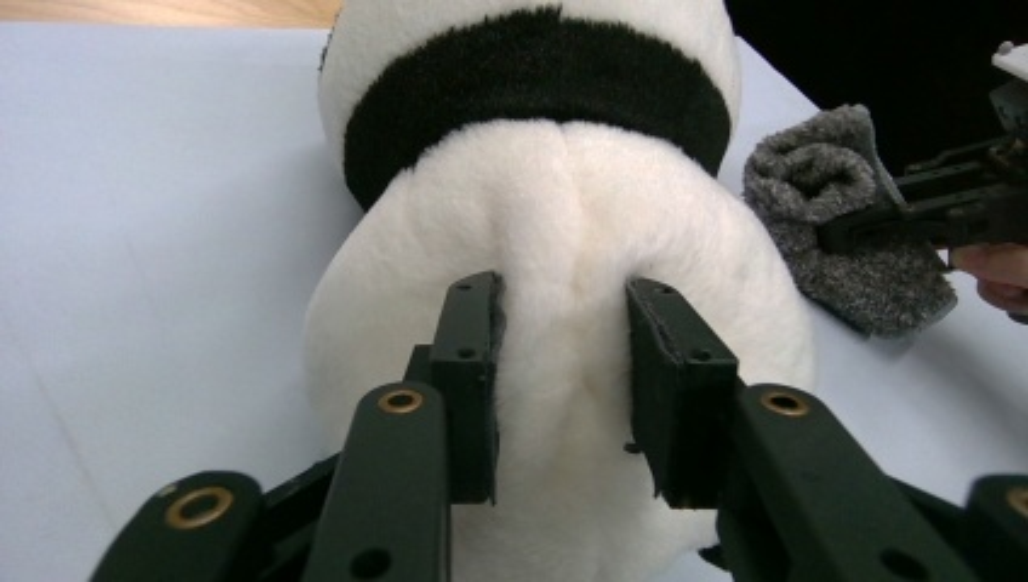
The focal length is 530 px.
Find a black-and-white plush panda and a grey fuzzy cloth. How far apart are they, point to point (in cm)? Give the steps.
Black-and-white plush panda: at (609, 69), depth ≈ 13.5 cm
Grey fuzzy cloth: at (815, 175), depth ≈ 30.8 cm
Offset across the image ≈ 15.3 cm
Depth offset = 30.8 - 13.5 = 17.3 cm
Straight-line distance = √(offset across the image² + depth offset²) = √(15.3² + 17.3²) = 23.1 cm
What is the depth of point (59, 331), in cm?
16.0
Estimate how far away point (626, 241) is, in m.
0.100
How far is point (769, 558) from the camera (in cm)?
6.4
